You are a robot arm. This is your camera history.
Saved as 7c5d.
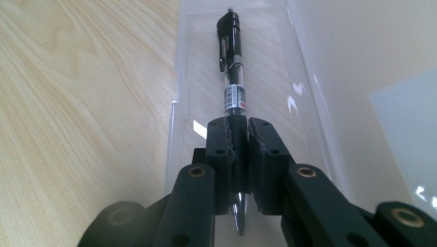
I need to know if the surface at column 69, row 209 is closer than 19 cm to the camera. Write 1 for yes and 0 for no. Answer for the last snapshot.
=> 1
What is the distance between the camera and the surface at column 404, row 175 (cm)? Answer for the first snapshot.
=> 11 cm
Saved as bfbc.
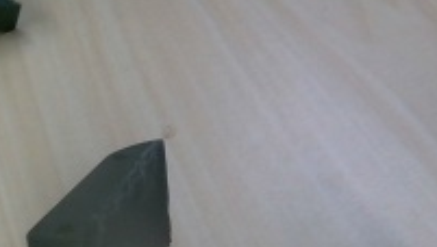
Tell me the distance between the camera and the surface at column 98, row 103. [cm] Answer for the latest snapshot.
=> 20 cm
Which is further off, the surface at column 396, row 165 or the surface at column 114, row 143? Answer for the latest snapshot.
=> the surface at column 114, row 143
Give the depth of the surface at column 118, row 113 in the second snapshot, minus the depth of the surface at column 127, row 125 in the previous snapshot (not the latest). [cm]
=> 6 cm
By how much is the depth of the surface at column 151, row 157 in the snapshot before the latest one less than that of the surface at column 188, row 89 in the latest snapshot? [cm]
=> 7 cm
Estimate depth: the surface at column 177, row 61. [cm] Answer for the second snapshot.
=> 21 cm
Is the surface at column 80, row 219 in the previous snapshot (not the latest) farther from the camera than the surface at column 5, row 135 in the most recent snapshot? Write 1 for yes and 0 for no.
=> 0
